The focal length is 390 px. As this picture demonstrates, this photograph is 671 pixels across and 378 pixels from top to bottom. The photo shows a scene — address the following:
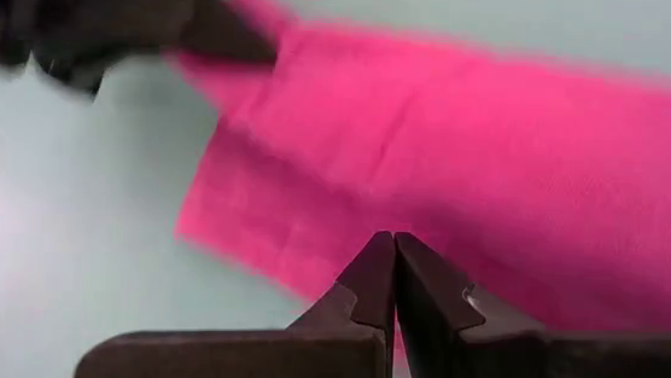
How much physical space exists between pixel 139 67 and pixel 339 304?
259 mm

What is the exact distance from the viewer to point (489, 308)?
6.3cm

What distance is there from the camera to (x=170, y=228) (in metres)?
0.21

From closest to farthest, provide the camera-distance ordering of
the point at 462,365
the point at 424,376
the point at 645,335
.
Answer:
1. the point at 645,335
2. the point at 462,365
3. the point at 424,376

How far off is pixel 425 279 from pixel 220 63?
130 mm

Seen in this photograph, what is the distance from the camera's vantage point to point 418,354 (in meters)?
0.08

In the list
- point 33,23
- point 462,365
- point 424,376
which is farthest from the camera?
point 33,23

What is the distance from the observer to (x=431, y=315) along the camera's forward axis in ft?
0.23

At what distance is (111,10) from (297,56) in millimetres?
70

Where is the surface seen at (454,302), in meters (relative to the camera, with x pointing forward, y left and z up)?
(0.066, -0.020, -0.019)

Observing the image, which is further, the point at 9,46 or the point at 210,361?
the point at 9,46

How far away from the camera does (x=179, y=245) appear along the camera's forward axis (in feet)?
0.67

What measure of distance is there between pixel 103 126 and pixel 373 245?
241mm

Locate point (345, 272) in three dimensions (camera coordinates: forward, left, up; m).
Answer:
(0.080, -0.002, -0.017)

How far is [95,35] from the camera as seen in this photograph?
0.14 metres

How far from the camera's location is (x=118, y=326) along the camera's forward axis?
206 millimetres

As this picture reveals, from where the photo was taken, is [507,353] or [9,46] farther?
[9,46]

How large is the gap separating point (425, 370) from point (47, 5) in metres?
0.17

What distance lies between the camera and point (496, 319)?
2.35 inches

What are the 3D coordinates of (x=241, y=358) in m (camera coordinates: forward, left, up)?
(0.037, 0.009, -0.016)

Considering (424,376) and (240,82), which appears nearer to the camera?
(424,376)

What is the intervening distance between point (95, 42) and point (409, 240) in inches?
5.36

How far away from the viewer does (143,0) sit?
0.15 m
